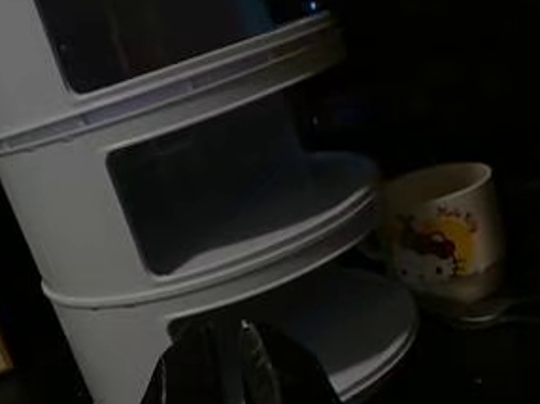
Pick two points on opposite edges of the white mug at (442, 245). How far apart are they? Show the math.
Real size ≈ 9.8 cm
Edges: (442, 165), (442, 297)
Size in the image = 297 - 165 = 132 px
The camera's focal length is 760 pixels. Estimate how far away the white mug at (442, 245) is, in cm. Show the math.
Depth = focal length × real size / size in the image = 760 × 9.8 / 132 = 56.4 cm
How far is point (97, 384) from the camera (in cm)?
49.2
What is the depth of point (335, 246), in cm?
43.5
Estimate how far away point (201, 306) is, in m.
0.424
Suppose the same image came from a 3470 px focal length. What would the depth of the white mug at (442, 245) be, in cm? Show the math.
Depth = focal length × real size / size in the image = 3470 × 9.8 / 132 = 257.6 cm
